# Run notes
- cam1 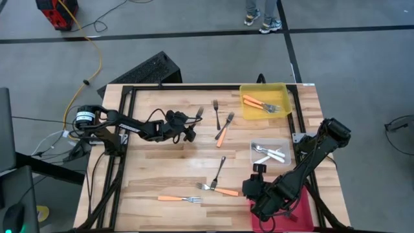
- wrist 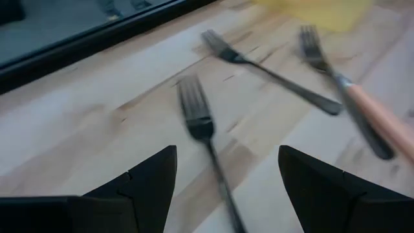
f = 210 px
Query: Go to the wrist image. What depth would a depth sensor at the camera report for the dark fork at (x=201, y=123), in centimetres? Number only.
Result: 19.1
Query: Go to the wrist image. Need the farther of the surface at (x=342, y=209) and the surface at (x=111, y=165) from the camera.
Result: surface at (x=111, y=165)
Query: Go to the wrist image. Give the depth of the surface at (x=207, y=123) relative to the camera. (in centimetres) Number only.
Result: 19.1
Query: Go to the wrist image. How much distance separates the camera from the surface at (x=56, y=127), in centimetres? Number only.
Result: 18.7
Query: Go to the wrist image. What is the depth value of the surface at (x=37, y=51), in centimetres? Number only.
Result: 22.6
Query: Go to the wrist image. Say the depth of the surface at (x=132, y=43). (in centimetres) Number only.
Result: 26.6
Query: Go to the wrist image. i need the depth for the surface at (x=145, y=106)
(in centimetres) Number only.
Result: 20.4
